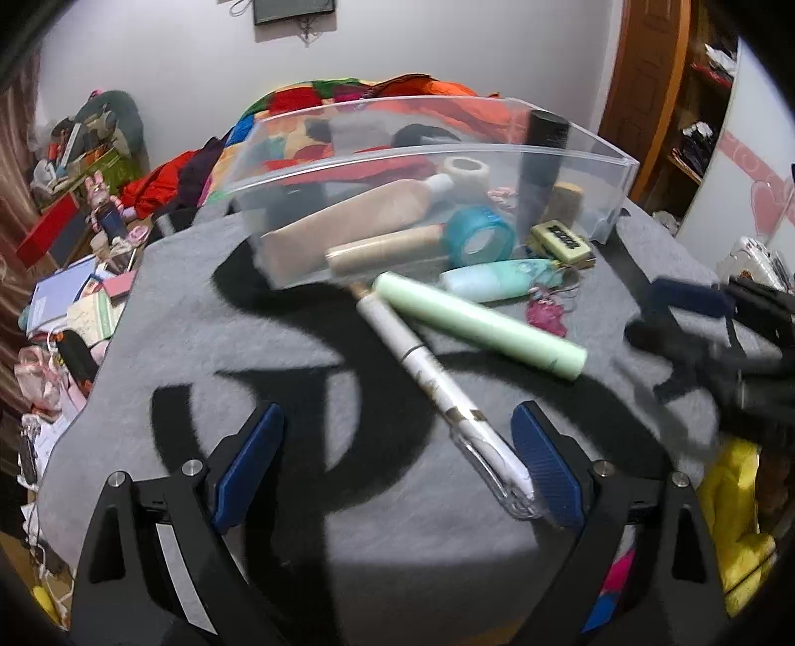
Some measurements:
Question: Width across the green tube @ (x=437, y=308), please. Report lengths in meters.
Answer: 0.017m.

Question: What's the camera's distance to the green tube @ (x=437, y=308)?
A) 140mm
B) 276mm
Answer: A)

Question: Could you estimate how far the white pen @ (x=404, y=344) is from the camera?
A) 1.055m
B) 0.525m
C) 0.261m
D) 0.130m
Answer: D)

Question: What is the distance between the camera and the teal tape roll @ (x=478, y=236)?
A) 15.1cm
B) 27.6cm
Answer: A)

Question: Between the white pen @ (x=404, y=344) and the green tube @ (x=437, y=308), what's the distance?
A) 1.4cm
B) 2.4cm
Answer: B)

